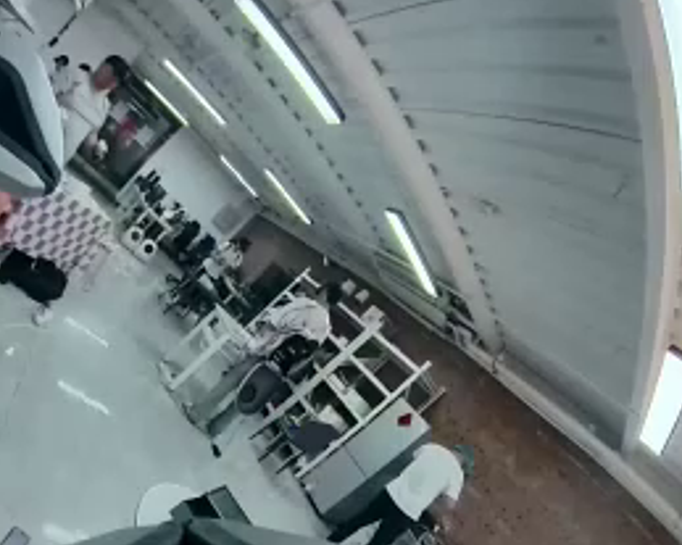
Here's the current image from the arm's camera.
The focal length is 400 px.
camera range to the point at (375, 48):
10.5 feet
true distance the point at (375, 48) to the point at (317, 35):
1.5 feet
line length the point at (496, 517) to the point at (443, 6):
16.0 feet
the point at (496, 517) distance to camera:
14.2 feet
